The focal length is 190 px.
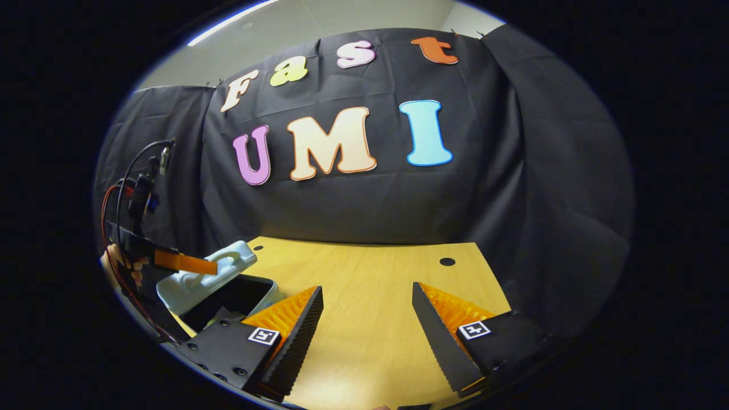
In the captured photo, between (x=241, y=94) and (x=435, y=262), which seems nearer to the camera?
(x=435, y=262)

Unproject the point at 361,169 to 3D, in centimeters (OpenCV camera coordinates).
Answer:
(-0.9, -17.9, 70.0)

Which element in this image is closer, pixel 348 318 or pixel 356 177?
pixel 348 318

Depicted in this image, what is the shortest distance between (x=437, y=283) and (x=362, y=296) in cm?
22.2

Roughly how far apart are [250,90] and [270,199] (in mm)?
759

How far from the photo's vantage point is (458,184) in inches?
24.98

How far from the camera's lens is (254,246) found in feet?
2.567

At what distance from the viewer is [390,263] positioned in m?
0.603

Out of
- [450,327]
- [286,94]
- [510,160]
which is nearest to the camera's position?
[450,327]

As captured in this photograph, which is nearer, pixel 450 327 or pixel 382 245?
pixel 450 327

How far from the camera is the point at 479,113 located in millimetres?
526

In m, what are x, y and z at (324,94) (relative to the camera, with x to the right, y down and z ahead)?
(-0.169, -0.573, 0.629)

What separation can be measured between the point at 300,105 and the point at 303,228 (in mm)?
653

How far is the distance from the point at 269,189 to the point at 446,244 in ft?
2.741

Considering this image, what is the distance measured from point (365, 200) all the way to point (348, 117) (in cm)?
39.7

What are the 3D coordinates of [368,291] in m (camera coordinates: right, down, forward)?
(0.013, 0.262, 0.466)

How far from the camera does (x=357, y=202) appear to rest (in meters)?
0.736

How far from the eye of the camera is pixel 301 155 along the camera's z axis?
27.93 inches

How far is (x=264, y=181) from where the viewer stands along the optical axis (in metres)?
0.762

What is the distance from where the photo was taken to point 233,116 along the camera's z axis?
2.317 feet

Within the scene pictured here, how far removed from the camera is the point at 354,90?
0.612 metres

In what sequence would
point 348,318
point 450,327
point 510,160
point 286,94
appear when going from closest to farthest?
1. point 450,327
2. point 348,318
3. point 510,160
4. point 286,94

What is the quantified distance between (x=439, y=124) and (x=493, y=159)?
278 mm
